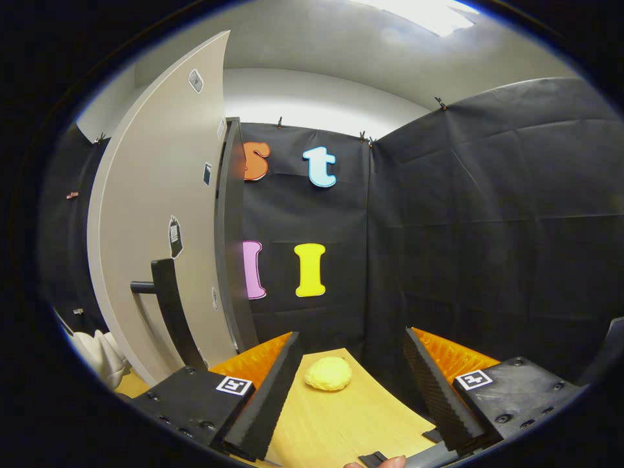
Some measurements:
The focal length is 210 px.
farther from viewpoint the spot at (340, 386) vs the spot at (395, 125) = the spot at (395, 125)
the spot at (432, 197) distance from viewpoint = 77cm
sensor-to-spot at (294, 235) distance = 112cm
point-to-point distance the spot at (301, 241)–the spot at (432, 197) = 70cm
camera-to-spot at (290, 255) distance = 110cm
